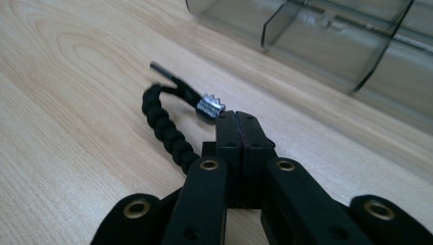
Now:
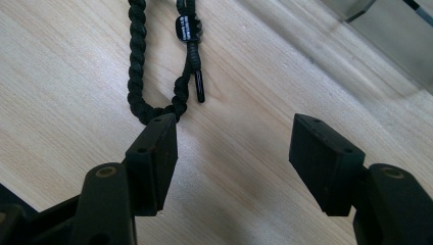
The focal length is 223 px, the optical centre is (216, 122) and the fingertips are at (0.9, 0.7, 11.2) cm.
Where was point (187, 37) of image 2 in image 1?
[213, 116]
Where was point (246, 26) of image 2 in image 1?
[262, 103]
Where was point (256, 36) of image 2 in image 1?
[273, 110]
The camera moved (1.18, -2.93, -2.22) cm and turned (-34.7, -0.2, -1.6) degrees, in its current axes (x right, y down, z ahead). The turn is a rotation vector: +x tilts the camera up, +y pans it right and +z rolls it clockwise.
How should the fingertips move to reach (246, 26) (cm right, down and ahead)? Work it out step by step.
In image 1: (262, 103)
Lens distortion: small
With the camera's turn undone = (262, 103) rotated by (34.7, 0.2, 1.6) degrees = (279, -60)
Disparity in y = -60 - 26 = -86 px
Pixels from centre = -60 - 122 = -182 px
Depth = (focal length * move down - pixels from centre * move ahead) / disparity = (223 * (-2.93) - (-182) * (-2.22)) / (-86) = (-653.39 - 404.04) / (-86) = -1057.43 / (-86) = 12.3 cm
Right of the camera = (x - centre x) * depth / focal length = (246 - 216) * 12.3 / 223 = 1.7 cm
Down from the camera = (y - centre y) * depth / focal length = (26 - 122) * 12.3 / 223 = -5.3 cm
Offset = (right, down, depth) - fingertips = (1.7, -5.3, 12.3) - (0.9, 0.7, 11.2) = (0.8, -6.0, 1.1) cm
Is that point where the fingertips would close? no
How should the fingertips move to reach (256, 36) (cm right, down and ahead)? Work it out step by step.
In image 1: (273, 110)
Lens distortion: small
With the camera's turn undone = (273, 110) rotated by (34.7, 0.2, 1.6) degrees = (291, -49)
Disparity in y = -49 - 36 = -85 px
Pixels from centre = -49 - 122 = -171 px
Depth = (focal length * move down - pixels from centre * move ahead) / disparity = (223 * (-2.93) - (-171) * (-2.22)) / (-85) = (-653.39 - 379.62) / (-85) = -1033.01 / (-85) = 12.2 cm
Right of the camera = (x - centre x) * depth / focal length = (256 - 216) * 12.2 / 223 = 2.2 cm
Down from the camera = (y - centre y) * depth / focal length = (36 - 122) * 12.2 / 223 = -4.7 cm
Offset = (right, down, depth) - fingertips = (2.2, -4.7, 12.2) - (0.9, 0.7, 11.2) = (1.3, -5.4, 1.0) cm
Is that point where the fingertips would close? no
